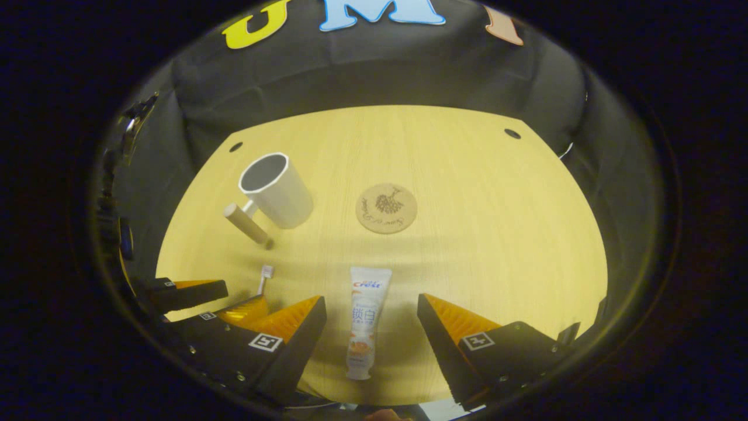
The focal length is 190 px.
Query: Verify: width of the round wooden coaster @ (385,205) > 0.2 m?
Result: no
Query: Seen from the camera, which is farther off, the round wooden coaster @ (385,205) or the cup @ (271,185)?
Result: the round wooden coaster
